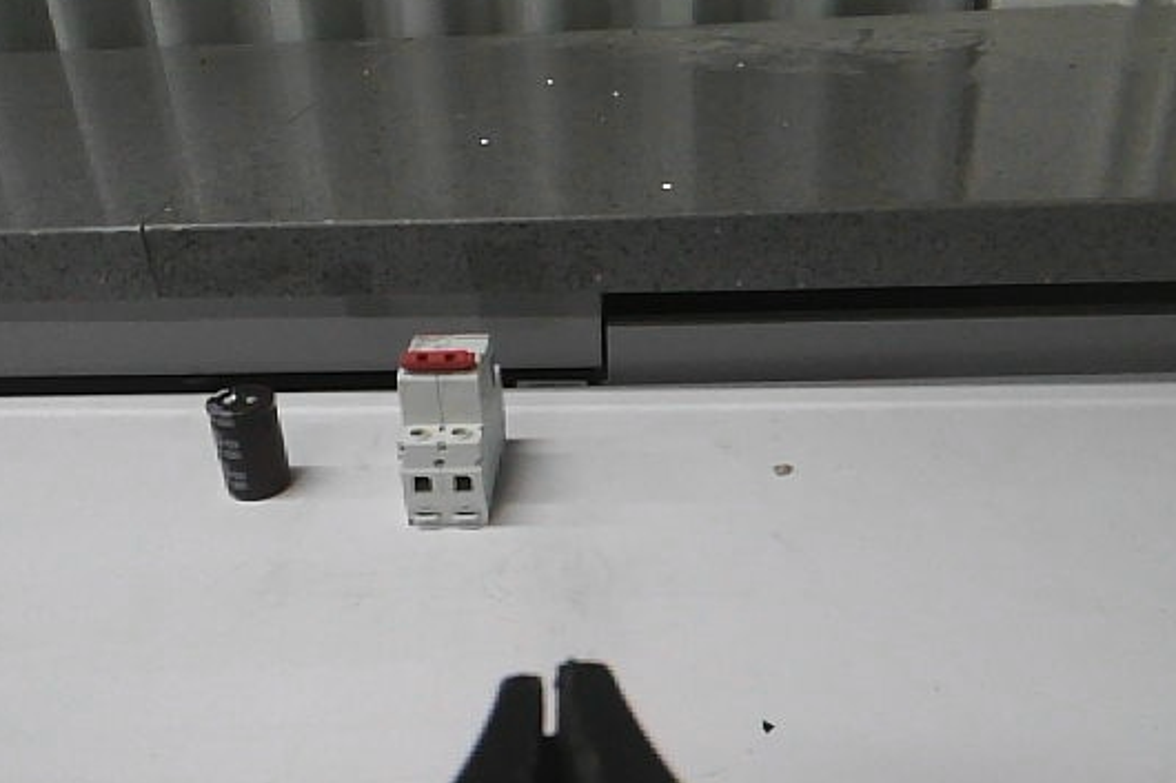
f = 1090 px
Query: Determine the physical width of the small dark cylinder.
Result: 27 mm
Query: How long is it, the small dark cylinder?
1. 26 mm 2. 7 mm 3. 52 mm 4. 13 mm
Result: 3. 52 mm
Query: What's the distance to the small dark cylinder from the camera position?
1. 480 mm 2. 1543 mm 3. 861 mm
Result: 1. 480 mm
